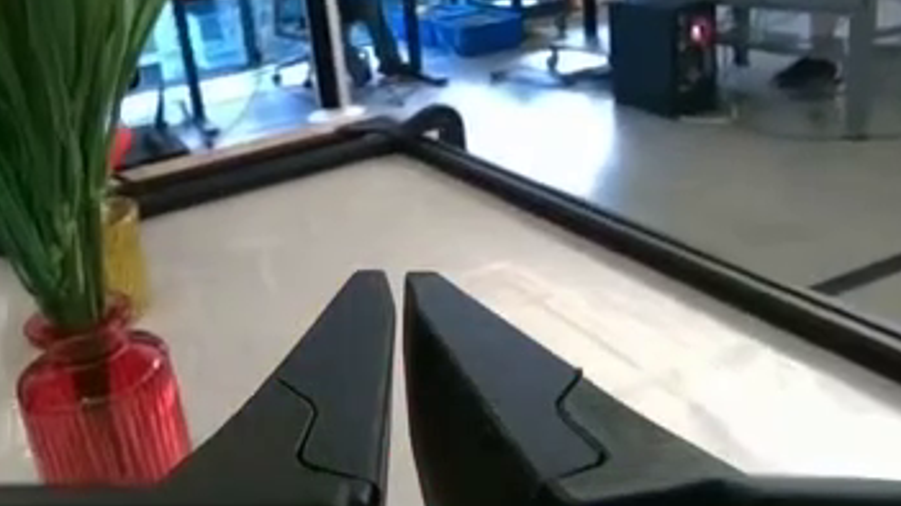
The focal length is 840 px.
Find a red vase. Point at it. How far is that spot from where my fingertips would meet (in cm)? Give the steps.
Where the fingertips would meet: pixel (413, 312), depth ≈ 10.9 cm
Red vase: pixel (103, 409), depth ≈ 26.4 cm
Ahead = object depth − fingertip depth = 26.4 − 10.9 = 15.5 cm
Right of the fingertips ≈ -8.3 cm
Down from the fingertips ≈ 5.7 cm
Straight-line distance = √(ahead² + right² + down²) = √(15.5² + (-8.3)² + 5.7²) = 18.5 cm
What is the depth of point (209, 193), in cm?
79.6
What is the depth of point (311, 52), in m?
4.626
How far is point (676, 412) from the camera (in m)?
0.396
